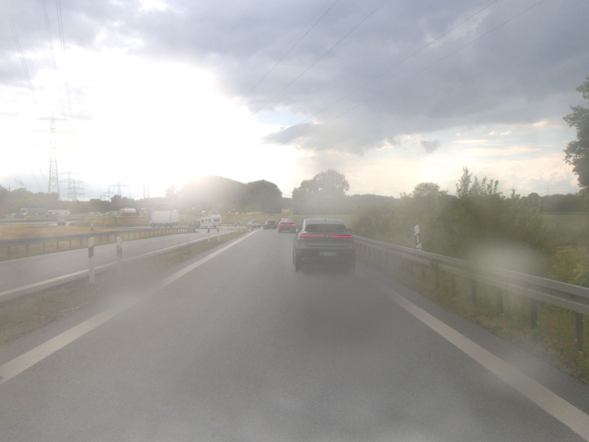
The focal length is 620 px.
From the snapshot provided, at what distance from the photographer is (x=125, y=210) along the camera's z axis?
15.1m

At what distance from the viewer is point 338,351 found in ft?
23.2

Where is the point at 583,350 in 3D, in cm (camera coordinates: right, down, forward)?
(328, 140, 699)

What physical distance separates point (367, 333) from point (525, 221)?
9.24m

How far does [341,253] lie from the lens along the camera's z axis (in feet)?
55.3

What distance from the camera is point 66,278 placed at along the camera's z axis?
16161mm

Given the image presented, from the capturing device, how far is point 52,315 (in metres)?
10.1

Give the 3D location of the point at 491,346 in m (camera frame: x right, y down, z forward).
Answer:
(2.46, 1.49, 7.69)

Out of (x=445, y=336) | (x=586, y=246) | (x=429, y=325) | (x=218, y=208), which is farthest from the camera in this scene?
(x=218, y=208)

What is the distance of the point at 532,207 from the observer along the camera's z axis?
1691cm

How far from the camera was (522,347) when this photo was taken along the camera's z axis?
7491 millimetres

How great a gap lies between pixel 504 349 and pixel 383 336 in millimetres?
1526

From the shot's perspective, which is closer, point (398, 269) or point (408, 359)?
point (408, 359)

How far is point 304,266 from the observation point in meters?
16.8

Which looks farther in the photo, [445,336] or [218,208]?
[218,208]

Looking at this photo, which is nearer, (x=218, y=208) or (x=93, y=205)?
(x=93, y=205)

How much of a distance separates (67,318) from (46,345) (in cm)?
201

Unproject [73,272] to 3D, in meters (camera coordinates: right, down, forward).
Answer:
(-5.25, 1.15, 14.68)

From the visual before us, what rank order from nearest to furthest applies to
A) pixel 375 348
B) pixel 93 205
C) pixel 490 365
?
pixel 490 365
pixel 375 348
pixel 93 205

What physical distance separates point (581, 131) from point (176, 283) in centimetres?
7679

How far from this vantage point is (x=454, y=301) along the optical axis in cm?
1175

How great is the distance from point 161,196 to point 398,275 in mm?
6409

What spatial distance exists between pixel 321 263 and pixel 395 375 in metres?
10.6
